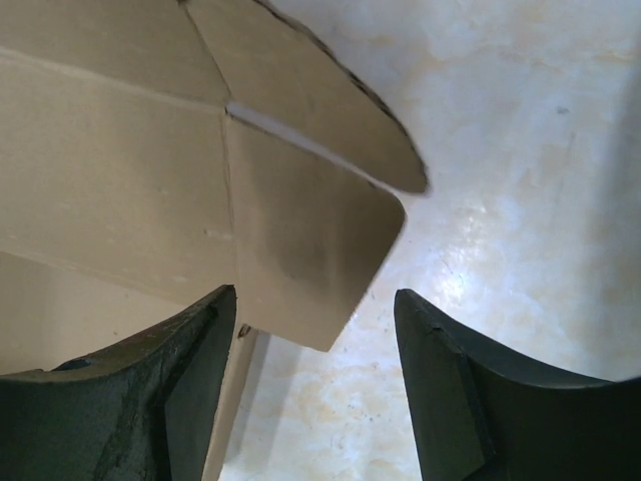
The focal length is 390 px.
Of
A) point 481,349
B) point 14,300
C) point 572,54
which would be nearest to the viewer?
point 481,349

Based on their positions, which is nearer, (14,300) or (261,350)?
(261,350)

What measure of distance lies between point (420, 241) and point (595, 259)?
118mm

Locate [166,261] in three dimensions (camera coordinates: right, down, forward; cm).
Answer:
(-8.3, 0.9, 21.1)

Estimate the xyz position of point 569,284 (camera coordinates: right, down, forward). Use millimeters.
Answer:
(174, 28, 271)

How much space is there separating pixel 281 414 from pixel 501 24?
335 millimetres

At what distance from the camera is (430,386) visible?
0.100 metres

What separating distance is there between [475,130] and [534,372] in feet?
0.728

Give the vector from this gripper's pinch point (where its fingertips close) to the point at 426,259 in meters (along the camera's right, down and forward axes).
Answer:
(0.080, -0.009, 0.136)

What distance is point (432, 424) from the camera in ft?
0.324

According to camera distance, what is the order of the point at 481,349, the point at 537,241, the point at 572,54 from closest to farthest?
the point at 481,349 < the point at 572,54 < the point at 537,241

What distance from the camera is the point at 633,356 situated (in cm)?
27.5

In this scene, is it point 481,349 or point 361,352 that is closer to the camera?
point 481,349

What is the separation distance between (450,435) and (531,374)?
1.06 inches

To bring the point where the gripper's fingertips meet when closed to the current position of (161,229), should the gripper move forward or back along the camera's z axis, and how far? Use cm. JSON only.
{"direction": "forward", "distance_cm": 4.2}

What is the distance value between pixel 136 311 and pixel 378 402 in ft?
0.713

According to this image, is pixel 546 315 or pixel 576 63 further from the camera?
pixel 546 315

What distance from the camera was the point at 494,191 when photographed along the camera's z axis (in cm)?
26.6

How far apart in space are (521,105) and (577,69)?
3.7 cm

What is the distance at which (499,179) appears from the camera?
0.863 feet

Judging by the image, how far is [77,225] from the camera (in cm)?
20.9

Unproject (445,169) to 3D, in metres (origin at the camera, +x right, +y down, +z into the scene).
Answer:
(0.085, -0.050, 0.268)

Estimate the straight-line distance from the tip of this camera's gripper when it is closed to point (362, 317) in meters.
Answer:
0.165

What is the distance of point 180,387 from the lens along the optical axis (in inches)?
3.50

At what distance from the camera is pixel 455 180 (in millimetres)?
268

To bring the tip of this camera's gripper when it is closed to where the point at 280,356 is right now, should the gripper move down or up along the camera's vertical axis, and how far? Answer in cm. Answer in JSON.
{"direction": "down", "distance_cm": 7.4}

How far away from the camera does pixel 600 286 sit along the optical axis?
0.879 ft
